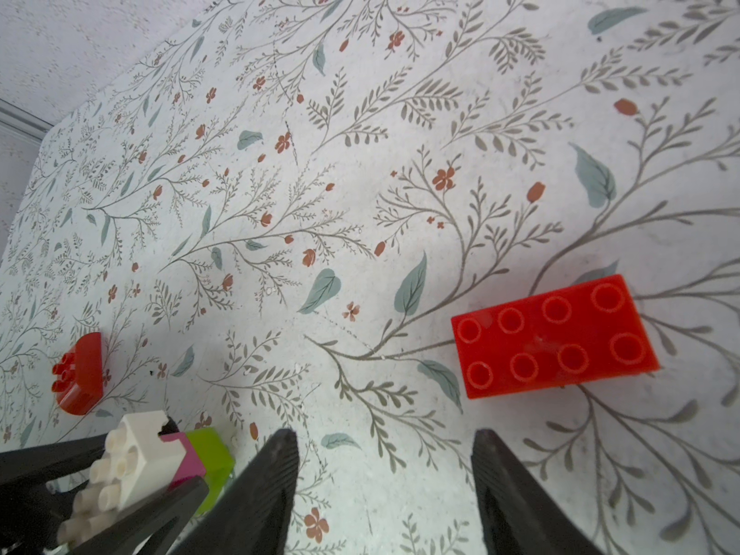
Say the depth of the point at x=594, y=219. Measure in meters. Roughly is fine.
Looks like 0.13m.

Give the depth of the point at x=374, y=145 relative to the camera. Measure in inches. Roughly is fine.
Somewhere near 8in.

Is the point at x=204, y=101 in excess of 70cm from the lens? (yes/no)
no

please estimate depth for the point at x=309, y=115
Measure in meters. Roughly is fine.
I'd say 0.24m.

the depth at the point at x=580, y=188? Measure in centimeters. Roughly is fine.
Around 14cm.

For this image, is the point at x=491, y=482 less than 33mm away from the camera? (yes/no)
no

